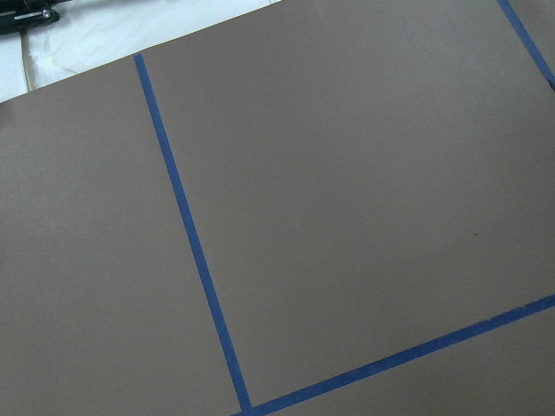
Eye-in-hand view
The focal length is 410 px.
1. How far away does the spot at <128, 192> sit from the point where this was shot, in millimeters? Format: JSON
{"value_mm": 432}
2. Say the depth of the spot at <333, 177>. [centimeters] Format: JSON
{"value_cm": 42.0}
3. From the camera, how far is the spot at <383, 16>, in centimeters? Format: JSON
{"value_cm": 46.0}
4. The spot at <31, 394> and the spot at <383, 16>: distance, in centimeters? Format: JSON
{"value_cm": 53.2}
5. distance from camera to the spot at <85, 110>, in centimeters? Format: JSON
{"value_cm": 46.0}
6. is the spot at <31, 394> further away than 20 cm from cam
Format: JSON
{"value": true}
